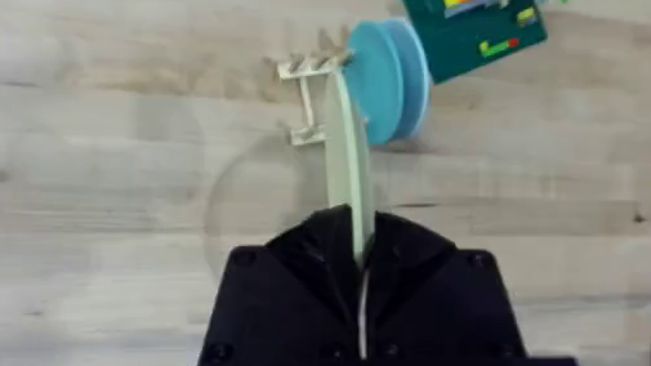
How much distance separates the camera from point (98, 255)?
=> 46.5 centimeters
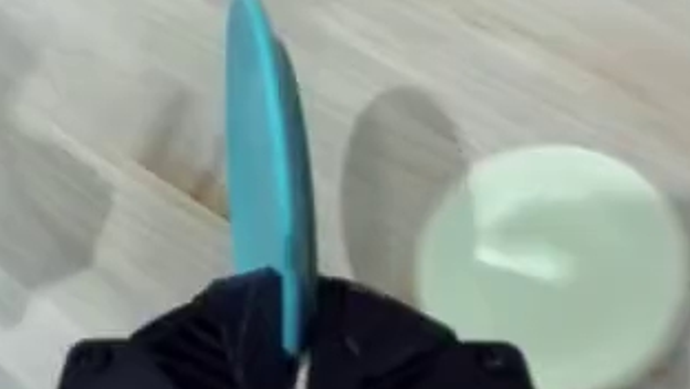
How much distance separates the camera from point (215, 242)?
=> 40.6 centimeters
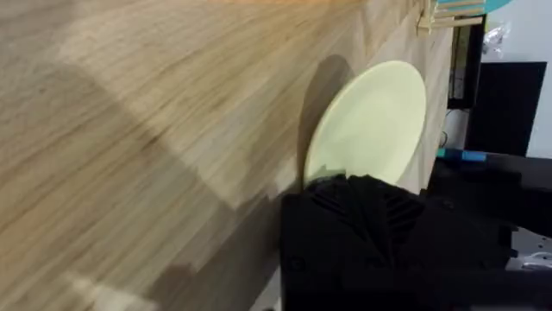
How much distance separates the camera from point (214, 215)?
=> 12.4 centimeters
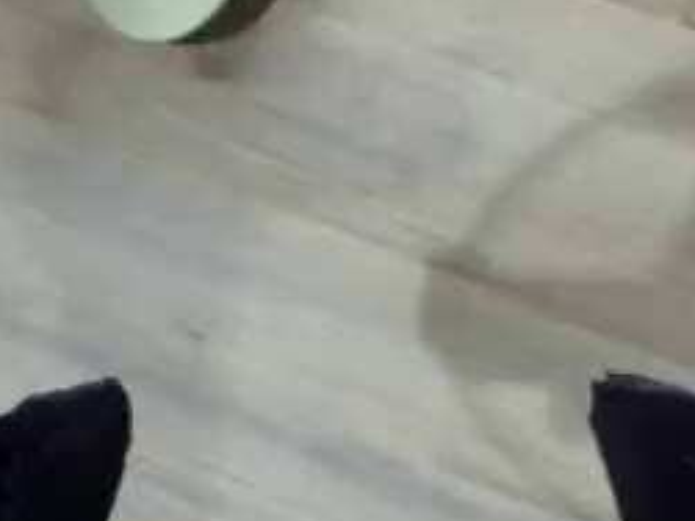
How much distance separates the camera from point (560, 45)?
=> 45.0 centimeters
